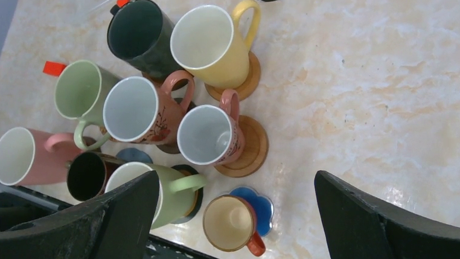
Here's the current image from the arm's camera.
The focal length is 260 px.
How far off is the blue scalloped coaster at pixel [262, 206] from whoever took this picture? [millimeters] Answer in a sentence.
The distance between the lens and the blue scalloped coaster at pixel [262, 206] is 355 mm.
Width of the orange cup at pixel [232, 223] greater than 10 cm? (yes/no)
no
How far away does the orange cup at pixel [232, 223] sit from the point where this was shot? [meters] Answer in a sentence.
The estimated depth of the orange cup at pixel [232, 223] from the camera is 0.325 m.
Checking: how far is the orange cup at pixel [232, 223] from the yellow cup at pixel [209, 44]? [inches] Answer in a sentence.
The Euclidean distance from the orange cup at pixel [232, 223] to the yellow cup at pixel [209, 44] measures 9.2 in.
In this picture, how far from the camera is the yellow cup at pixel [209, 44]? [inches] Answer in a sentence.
The distance between the lens and the yellow cup at pixel [209, 44] is 13.6 in.
